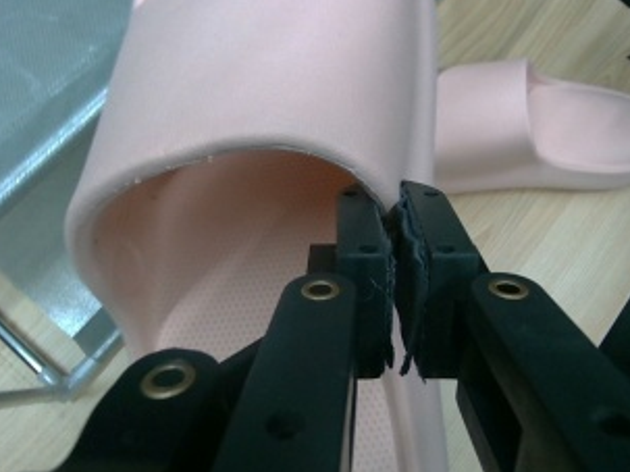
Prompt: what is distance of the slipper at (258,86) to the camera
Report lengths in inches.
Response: It's roughly 4.3 inches from the lens.

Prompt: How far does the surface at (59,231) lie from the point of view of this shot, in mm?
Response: It's roughly 369 millimeters from the lens.

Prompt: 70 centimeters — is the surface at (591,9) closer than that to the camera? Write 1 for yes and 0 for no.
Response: 1

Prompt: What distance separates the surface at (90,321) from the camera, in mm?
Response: The camera is 351 millimeters from the surface at (90,321).

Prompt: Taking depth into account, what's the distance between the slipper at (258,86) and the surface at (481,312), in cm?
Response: 7.4 centimeters

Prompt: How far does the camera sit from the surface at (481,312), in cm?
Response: I'd estimate 7.1 centimeters.

